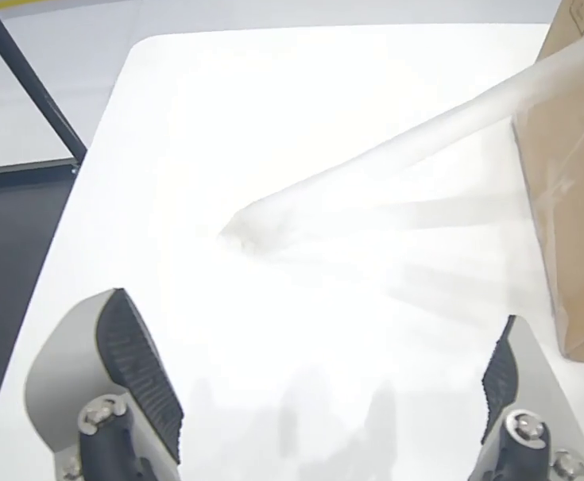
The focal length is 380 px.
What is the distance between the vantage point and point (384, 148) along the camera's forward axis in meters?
0.34

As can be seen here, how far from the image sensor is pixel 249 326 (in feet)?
0.86

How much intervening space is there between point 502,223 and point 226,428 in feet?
0.82

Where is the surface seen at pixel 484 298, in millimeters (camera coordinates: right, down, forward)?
(133, 39, 252)

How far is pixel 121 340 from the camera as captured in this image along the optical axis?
3.87 inches

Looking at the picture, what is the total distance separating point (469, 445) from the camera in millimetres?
200

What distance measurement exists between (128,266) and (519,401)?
0.938 ft

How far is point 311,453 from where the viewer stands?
207 millimetres

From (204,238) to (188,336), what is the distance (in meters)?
0.08

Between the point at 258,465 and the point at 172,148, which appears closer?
the point at 258,465

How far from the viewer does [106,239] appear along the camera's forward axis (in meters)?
0.32

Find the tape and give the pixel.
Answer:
(404, 139)

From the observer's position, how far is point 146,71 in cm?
45.7

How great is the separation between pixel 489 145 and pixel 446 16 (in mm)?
1598

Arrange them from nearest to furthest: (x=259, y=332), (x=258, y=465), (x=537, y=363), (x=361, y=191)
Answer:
(x=537, y=363) → (x=258, y=465) → (x=259, y=332) → (x=361, y=191)

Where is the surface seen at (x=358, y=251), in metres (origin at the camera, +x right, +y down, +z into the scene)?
(0.051, 0.008, 0.288)

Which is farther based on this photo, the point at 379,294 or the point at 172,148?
the point at 172,148

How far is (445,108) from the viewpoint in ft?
1.23
